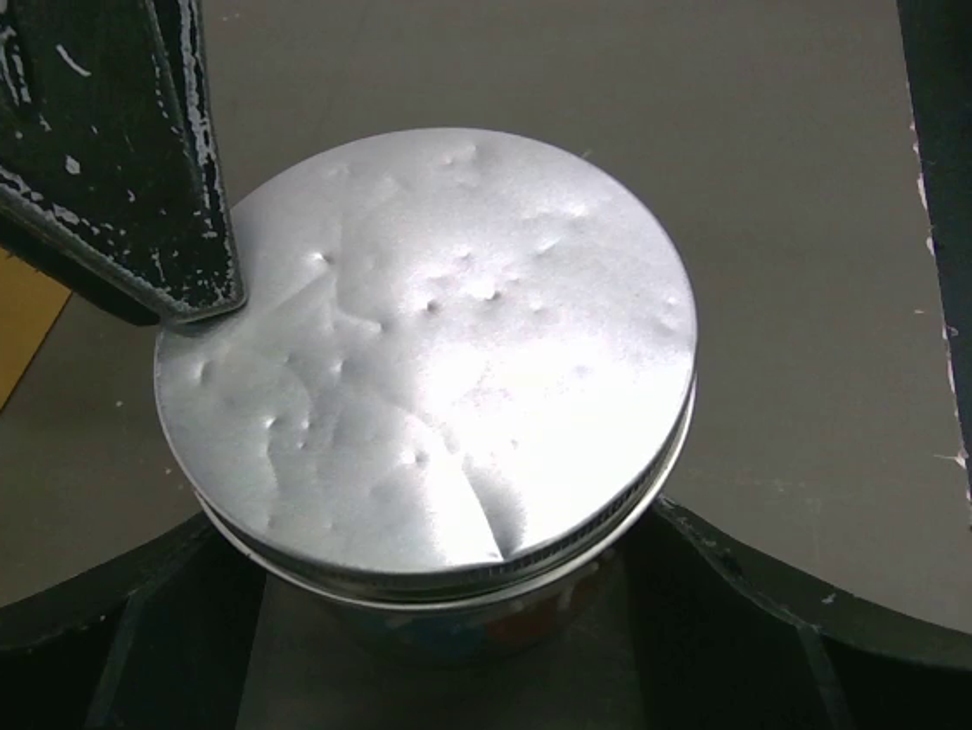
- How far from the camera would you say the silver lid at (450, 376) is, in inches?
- 3.7in
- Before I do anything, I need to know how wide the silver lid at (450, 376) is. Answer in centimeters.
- 7.7cm
